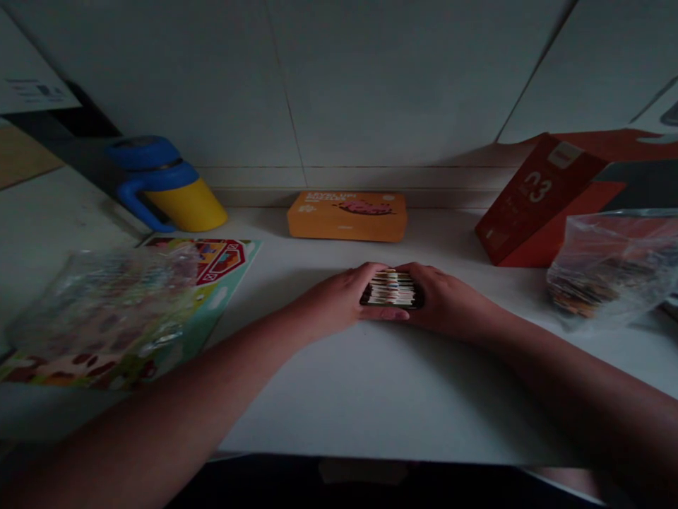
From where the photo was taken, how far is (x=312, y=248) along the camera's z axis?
0.429 meters

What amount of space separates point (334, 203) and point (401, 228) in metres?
0.148

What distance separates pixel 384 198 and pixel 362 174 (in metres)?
0.084

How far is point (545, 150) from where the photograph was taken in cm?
26.1

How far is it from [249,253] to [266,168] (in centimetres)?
23.4

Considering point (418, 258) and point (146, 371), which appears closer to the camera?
point (146, 371)

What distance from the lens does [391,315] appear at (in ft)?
0.862

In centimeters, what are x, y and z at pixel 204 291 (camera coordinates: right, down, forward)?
(-21.4, 7.7, 36.1)

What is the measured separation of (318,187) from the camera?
0.491 metres

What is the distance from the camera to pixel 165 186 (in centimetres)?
38.1

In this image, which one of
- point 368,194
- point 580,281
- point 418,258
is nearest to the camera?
point 580,281

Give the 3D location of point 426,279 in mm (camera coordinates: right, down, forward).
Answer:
(109, 41, 265)

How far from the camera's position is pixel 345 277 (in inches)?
10.66

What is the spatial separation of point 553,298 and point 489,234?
15.6 cm

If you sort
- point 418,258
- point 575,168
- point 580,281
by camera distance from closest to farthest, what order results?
point 575,168 < point 580,281 < point 418,258

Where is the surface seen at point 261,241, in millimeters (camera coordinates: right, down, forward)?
(-155, -36, 448)

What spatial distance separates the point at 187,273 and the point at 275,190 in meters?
0.288

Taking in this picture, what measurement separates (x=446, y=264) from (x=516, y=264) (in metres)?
0.103

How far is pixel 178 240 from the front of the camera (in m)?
0.460

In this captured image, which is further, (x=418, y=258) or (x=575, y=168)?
(x=418, y=258)

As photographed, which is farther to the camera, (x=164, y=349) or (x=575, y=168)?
(x=164, y=349)

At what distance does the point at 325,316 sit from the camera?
0.802 feet

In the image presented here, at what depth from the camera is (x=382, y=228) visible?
15.78 inches
